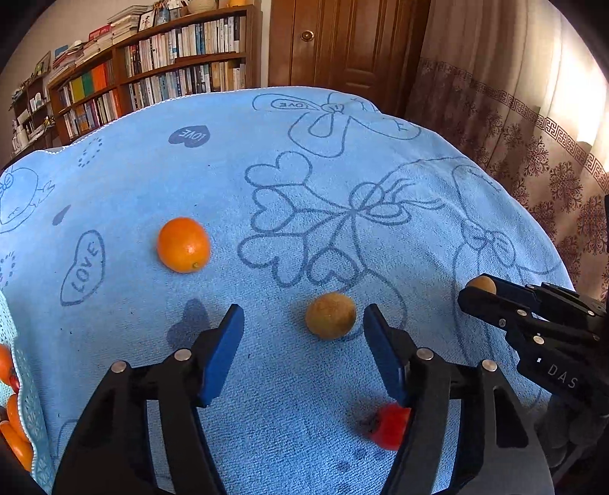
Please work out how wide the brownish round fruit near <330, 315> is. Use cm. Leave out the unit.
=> 2.6
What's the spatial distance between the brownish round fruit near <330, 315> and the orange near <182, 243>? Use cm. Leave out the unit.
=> 10.1
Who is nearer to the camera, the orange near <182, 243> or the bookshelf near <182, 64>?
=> orange
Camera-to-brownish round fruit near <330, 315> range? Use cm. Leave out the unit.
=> 12.0
